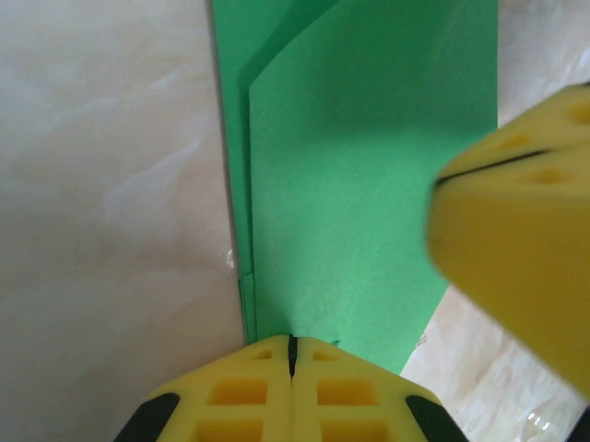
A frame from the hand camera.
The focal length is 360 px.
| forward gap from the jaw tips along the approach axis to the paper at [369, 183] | 2.1cm. |
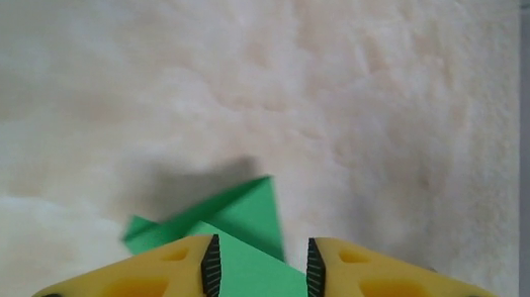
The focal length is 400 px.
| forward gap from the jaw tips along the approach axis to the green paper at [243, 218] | 8.3cm. |
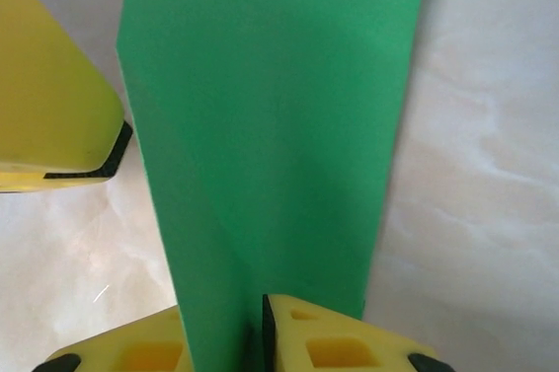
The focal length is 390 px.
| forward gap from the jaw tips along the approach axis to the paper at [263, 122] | 3.6cm. |
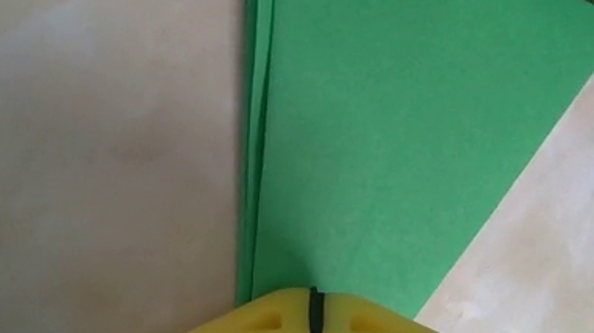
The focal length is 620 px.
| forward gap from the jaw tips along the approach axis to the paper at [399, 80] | 1.9cm. |
